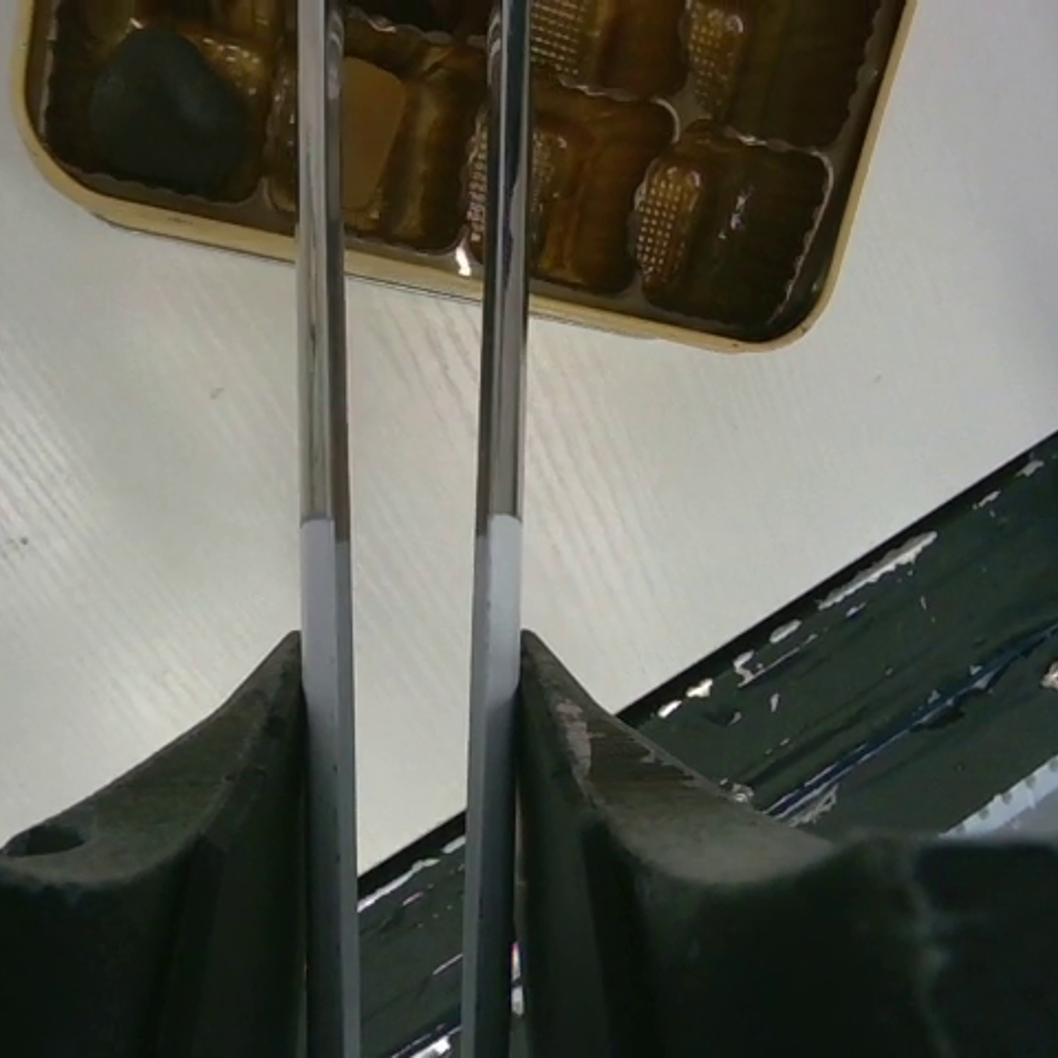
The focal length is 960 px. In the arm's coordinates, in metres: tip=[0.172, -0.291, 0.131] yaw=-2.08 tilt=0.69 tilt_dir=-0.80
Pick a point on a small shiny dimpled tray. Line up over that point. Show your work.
Small shiny dimpled tray: at (704, 98)
Where the gripper would land: (313, 503)
Gap right in the picture ≈ 0.083 m
Gap up in the picture ≈ 0.098 m
Picture right, in the arm's axes = (cos(yaw), sin(yaw)) = (cos(-2.08), sin(-2.08)) = (-0.487, -0.873)
Picture up, in the arm's axes = (-sin(yaw), cos(yaw)) = (0.873, -0.487)
Move = gap right · picture right + gap up · picture up = 0.083 · (-0.487, -0.873) + 0.098 · (0.873, -0.487) = (0.045, -0.120) m
New position = tip + move = (0.172, -0.291) + (0.045, -0.120) = (0.217, -0.411) m
Length of the move = √(0.045² + (-0.120)²) = 0.128 m
Lined up already (within 0.02 m)? 0.128 ≥ 0.02, so no
